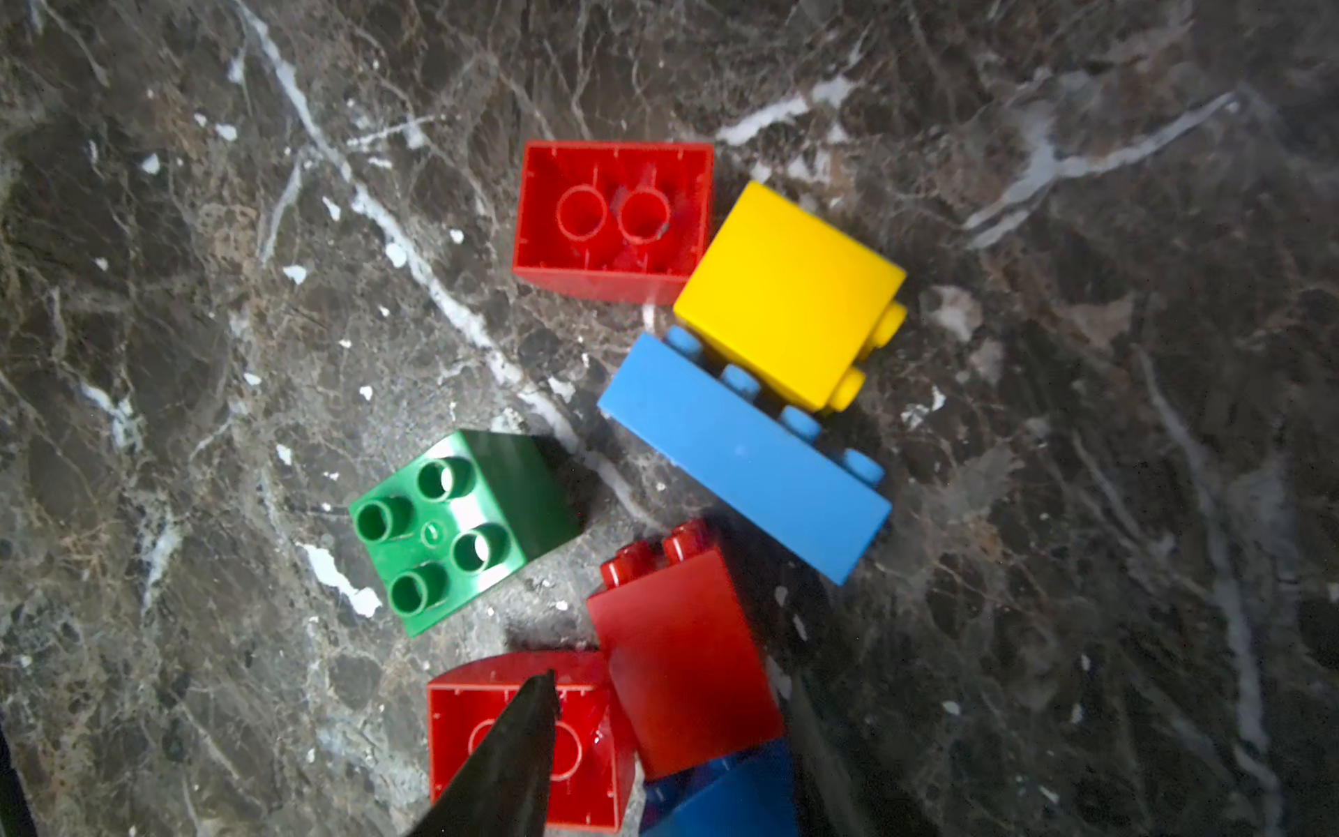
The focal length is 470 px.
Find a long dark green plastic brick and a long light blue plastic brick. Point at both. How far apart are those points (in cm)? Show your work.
Long dark green plastic brick: at (467, 513), depth ~ 10.2 cm
Long light blue plastic brick: at (811, 501), depth ~ 9.8 cm
Offset in the image plane ~ 7.4 cm
Depth offset = 10.2 - 9.8 = 0.4 cm
Straight-line distance = sqrt(offset in the image plane**2 + depth offset**2) = sqrt(7.4**2 + 0.4**2) = 7.4 cm
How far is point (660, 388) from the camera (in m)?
0.104
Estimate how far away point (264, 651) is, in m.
0.149
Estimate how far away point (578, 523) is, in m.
0.136
